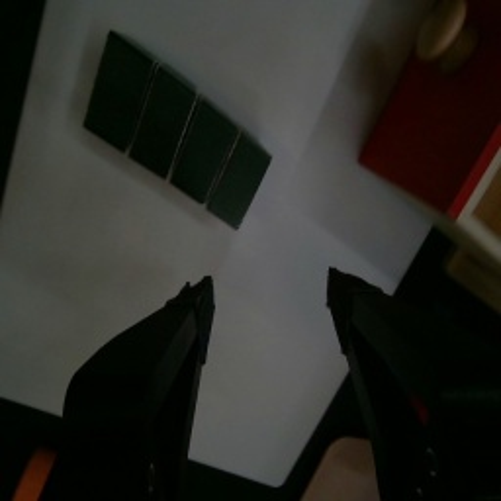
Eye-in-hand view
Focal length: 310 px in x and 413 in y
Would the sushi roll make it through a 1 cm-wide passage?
No.
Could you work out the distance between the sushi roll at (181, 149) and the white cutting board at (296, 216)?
9.2 cm.
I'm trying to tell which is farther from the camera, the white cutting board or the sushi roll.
The white cutting board.
